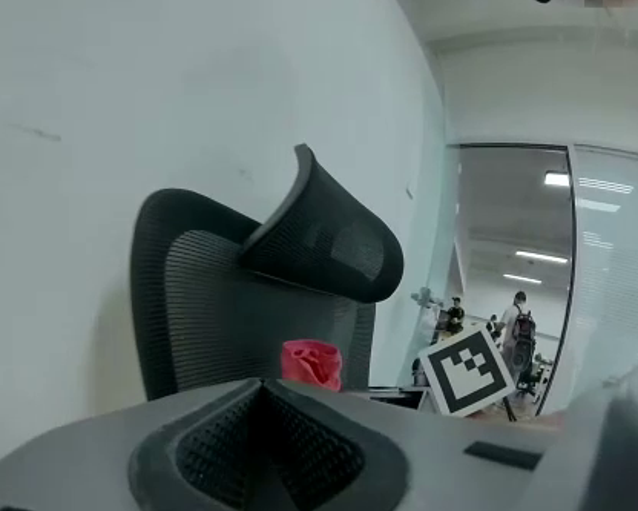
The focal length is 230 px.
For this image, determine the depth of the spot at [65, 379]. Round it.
roughly 15 centimetres

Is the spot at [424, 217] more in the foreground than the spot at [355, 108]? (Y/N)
N

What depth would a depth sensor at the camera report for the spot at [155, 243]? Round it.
roughly 17 centimetres

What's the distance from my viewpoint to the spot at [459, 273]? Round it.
roughly 514 centimetres

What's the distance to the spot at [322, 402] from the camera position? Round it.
roughly 8 centimetres

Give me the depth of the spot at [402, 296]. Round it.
roughly 108 centimetres

